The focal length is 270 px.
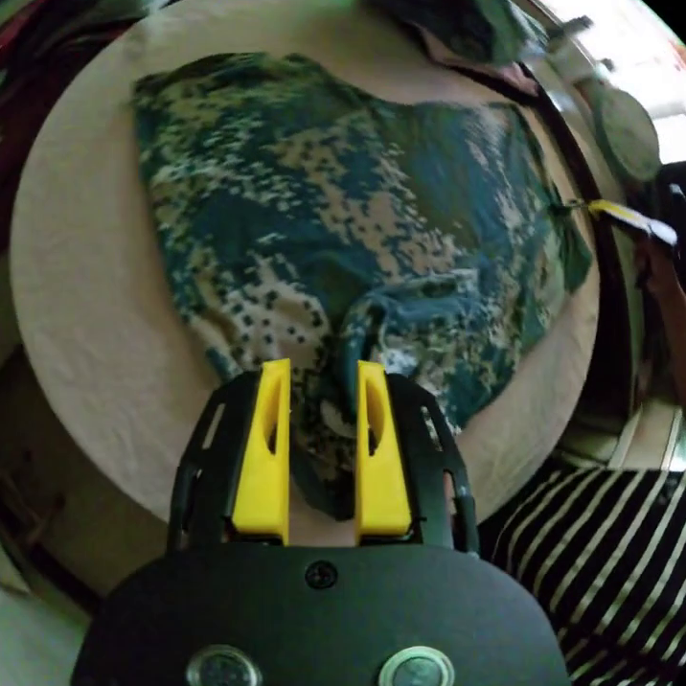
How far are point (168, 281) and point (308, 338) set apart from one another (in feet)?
0.441

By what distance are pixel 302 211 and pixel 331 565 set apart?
0.857 ft

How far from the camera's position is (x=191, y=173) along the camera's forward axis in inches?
7.61

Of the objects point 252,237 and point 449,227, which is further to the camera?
point 449,227

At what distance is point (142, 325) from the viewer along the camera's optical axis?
193 mm

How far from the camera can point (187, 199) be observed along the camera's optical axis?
19.5 cm

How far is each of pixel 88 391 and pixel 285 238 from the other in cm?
23.3

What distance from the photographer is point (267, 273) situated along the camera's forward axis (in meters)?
0.226

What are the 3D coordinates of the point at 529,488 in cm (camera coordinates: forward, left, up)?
(39.3, -36.3, -26.5)

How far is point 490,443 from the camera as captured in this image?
34.2cm

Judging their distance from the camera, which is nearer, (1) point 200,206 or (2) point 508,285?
(1) point 200,206

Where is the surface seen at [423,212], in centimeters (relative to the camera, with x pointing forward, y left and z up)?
(28.8, -9.5, 15.3)

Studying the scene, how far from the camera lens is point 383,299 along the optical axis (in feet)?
0.845

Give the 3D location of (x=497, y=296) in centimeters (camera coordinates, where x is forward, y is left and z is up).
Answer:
(33.3, -21.2, 6.7)

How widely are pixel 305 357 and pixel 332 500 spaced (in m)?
0.155

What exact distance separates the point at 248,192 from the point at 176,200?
65mm

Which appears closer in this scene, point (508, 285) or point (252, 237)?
point (252, 237)

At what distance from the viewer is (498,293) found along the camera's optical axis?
0.334 meters

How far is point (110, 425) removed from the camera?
181 millimetres

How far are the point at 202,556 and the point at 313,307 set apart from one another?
0.213 meters

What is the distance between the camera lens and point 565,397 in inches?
16.94
